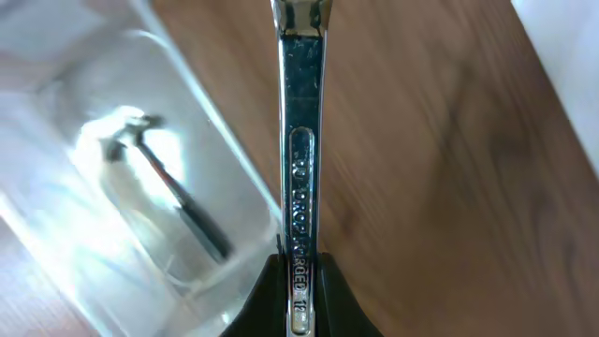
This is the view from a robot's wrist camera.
The photo places the silver wrench at (x=301, y=168) at a depth of 8 cm.
Pixel (x=157, y=164) appears at a camera distance of 34 cm.
Along the camera's viewing axis, pixel (x=263, y=155) is 35 cm out.
